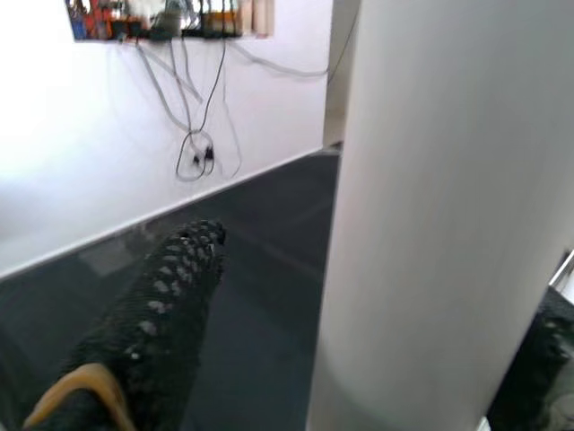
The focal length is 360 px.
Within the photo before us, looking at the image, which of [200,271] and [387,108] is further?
[200,271]

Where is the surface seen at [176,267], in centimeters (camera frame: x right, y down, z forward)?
(-2.4, 1.1, 7.4)

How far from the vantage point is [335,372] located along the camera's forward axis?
0.223ft

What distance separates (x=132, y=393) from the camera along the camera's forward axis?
61 millimetres

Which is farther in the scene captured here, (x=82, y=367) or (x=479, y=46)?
(x=82, y=367)

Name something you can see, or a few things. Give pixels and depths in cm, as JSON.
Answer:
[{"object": "leg", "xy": [447, 206], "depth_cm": 4.9}]

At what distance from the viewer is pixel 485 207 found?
0.158 feet

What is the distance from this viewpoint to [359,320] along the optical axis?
2.44 inches

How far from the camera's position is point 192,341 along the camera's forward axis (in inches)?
2.61

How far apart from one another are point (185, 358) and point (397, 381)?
38 mm

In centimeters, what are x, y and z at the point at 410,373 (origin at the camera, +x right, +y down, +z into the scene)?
(2.0, 2.7, 6.1)

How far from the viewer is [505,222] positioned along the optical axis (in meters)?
0.049

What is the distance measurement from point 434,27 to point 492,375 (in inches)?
2.21

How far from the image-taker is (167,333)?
63mm

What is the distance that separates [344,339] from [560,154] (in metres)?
0.043

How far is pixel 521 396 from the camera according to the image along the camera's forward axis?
6.3 cm
